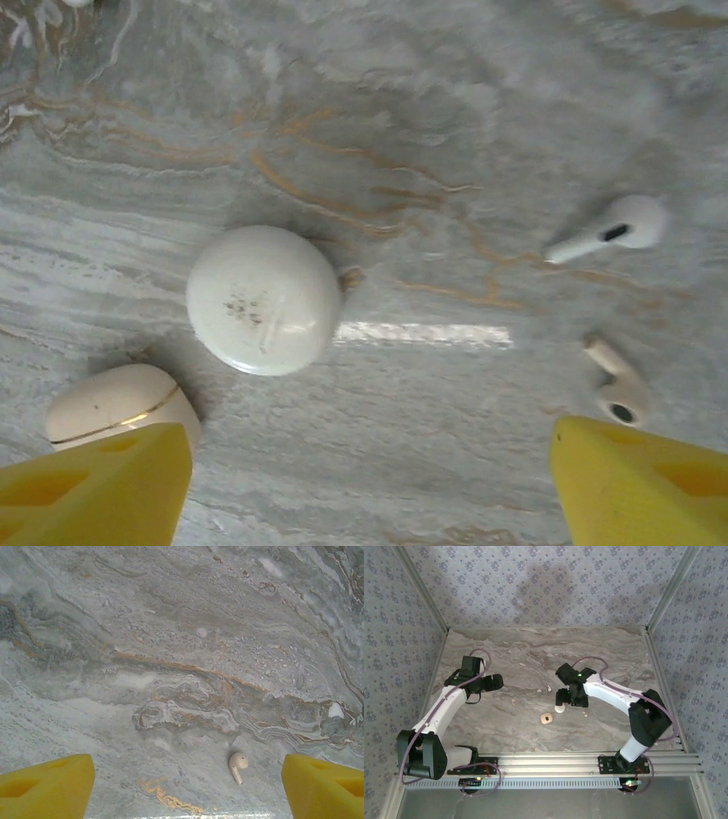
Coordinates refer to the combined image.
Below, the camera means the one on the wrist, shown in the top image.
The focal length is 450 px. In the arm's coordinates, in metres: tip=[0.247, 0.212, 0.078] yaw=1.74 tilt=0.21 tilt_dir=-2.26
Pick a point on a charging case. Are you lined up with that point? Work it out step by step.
Charging case: pixel (263, 299)
Going straight down, the gripper lands at: (395, 324)
Gap right in the image: about -0.037 m
Gap up in the image: about 0.015 m
Image right, in the arm's axes = (cos(yaw), sin(yaw)) = (cos(1.74), sin(1.74)) = (-0.168, 0.986)
Image up, in the arm's axes = (-sin(yaw), cos(yaw)) = (-0.986, -0.168)
Move = gap right * image right + gap up * image up = -0.037 * (-0.168, 0.986) + 0.015 * (-0.986, -0.168) = (-0.009, -0.039) m
New position = tip + move = (0.247, 0.212) + (-0.009, -0.039) = (0.238, 0.173) m
Length of the move = sqrt((-0.009)^2 + (-0.039)^2) = 0.040 m
Lined up (within 0.02 m)? 0.040 >= 0.02, so no
